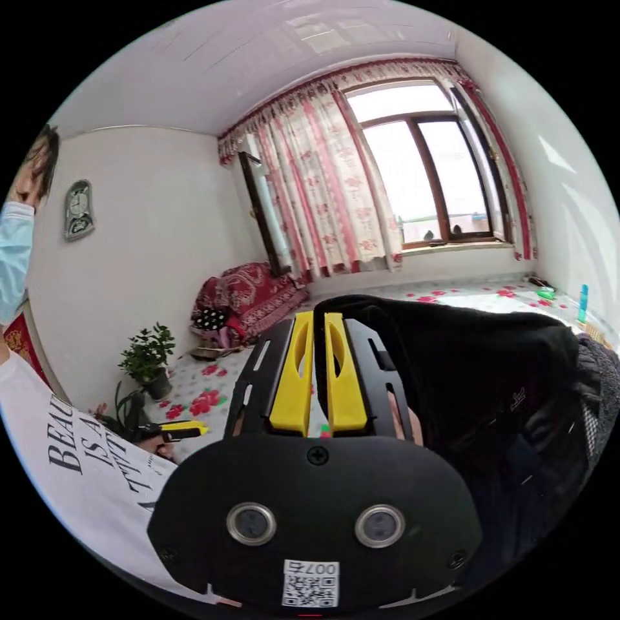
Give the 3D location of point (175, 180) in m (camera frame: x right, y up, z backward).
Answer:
(-1.736, 1.721, -1.506)

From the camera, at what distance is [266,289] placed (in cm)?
211.5

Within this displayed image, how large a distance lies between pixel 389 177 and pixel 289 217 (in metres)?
1.421

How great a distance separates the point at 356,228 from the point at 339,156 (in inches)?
37.13

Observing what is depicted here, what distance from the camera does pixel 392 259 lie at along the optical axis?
6.343 feet

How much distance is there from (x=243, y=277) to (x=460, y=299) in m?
2.243

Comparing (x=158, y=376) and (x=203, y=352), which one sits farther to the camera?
(x=203, y=352)

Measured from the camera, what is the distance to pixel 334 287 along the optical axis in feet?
8.146

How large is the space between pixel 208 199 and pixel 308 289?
1969 mm

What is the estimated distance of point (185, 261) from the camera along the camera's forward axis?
179.1 cm

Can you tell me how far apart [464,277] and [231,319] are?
2.734 meters

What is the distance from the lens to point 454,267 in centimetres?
173.7

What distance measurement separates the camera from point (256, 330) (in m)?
1.864

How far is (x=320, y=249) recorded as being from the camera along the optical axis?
228.2 cm

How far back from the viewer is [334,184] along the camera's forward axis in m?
1.840

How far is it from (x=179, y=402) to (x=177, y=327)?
3.304 ft

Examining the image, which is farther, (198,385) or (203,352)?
(203,352)

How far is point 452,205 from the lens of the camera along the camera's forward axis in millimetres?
1663

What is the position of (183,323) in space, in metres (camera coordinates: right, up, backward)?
(-1.478, -0.082, -1.773)

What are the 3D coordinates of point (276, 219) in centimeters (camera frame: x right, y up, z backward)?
(-48.3, 132.1, -226.4)
